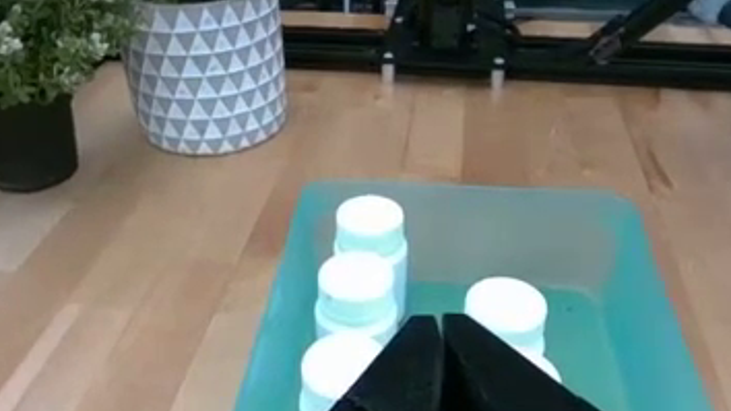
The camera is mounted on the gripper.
How far off is the point at (x=54, y=300) from whoever took this picture in cm?

~40.9 cm.

The point at (x=32, y=114) — depth in cm?

~47.1 cm.

Tell me the distance between the camera and the point at (x=426, y=7). Report lengths in cm.

~66.0 cm.

